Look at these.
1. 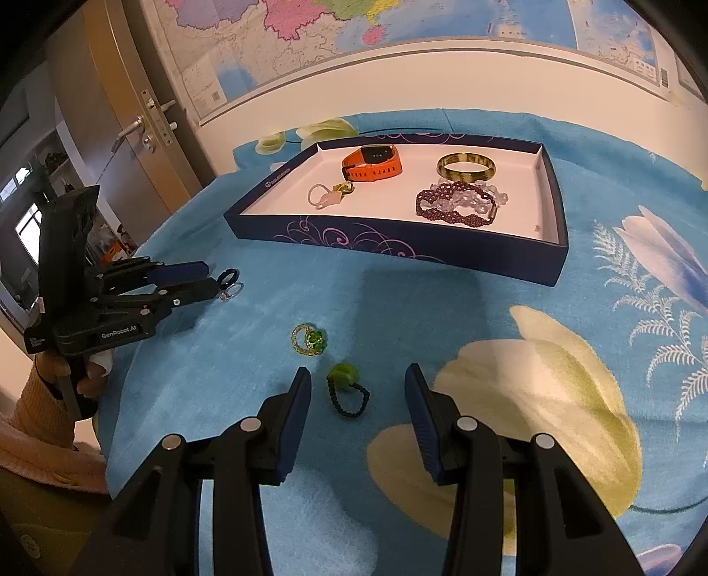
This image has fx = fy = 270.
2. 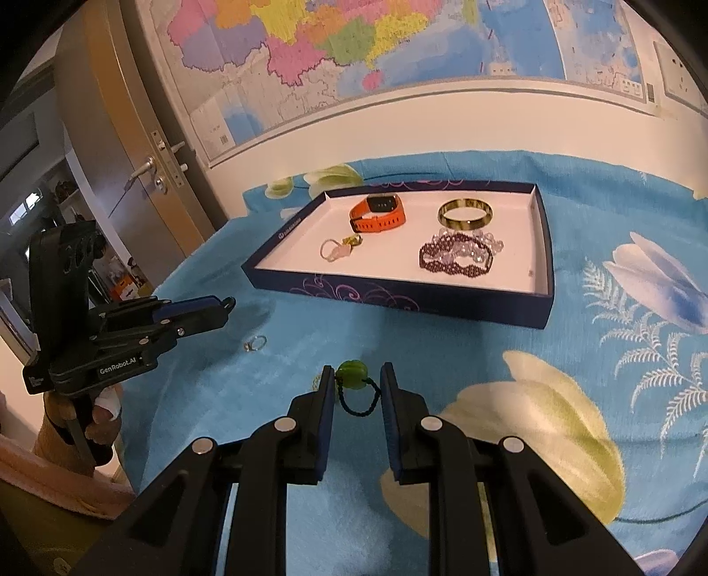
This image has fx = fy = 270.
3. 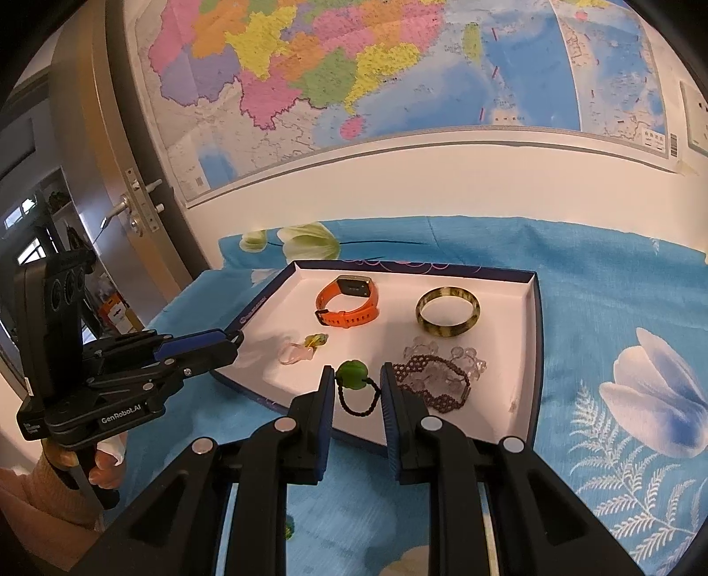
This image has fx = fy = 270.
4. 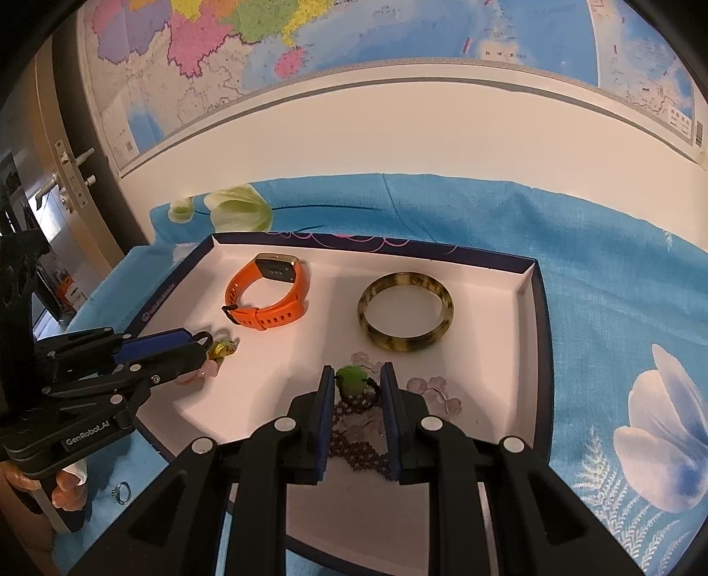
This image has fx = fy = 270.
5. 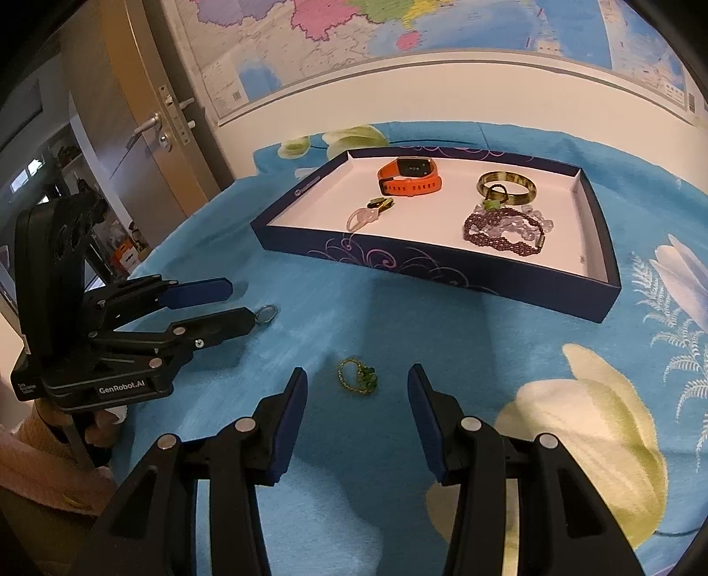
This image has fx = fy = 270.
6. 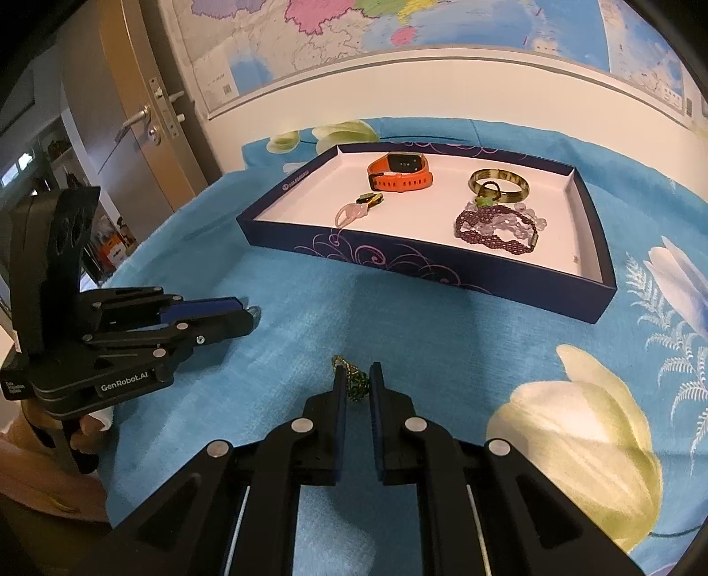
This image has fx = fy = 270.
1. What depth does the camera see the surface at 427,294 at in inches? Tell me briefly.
Maybe 6.4 inches.
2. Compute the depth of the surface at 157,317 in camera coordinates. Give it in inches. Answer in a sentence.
I'd estimate 6.3 inches.
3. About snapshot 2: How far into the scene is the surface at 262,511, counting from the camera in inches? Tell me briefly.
Depth: 1.7 inches.
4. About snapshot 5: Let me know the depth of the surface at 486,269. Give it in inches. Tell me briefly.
About 5.6 inches.
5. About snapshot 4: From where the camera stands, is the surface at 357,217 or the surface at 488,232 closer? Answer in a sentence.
That would be the surface at 488,232.
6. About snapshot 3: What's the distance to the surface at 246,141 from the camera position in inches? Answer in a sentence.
It's 14.4 inches away.
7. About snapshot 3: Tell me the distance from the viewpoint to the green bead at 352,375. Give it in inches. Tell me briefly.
Around 4.8 inches.
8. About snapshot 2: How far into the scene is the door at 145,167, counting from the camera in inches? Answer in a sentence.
The depth is 17.1 inches.
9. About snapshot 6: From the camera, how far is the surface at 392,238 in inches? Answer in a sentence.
The surface at 392,238 sits about 6.1 inches away.
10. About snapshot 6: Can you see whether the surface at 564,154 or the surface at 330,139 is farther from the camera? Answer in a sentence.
The surface at 330,139 sits farther back.
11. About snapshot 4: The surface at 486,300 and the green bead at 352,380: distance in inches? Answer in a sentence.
I'd say 4.3 inches.
